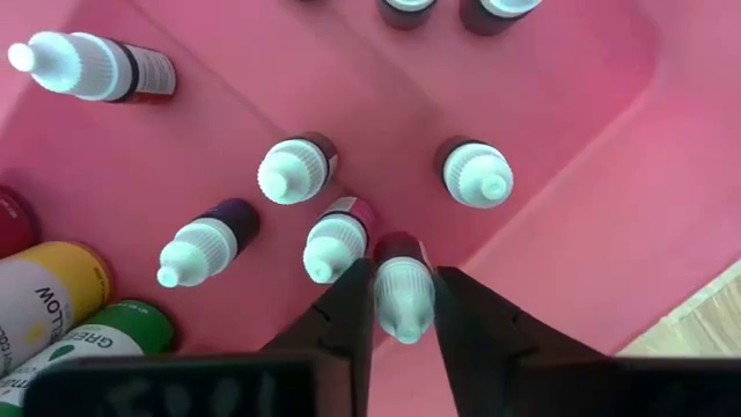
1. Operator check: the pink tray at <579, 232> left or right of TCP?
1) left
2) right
2
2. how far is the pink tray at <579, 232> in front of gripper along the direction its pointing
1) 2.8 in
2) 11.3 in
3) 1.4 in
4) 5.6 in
3
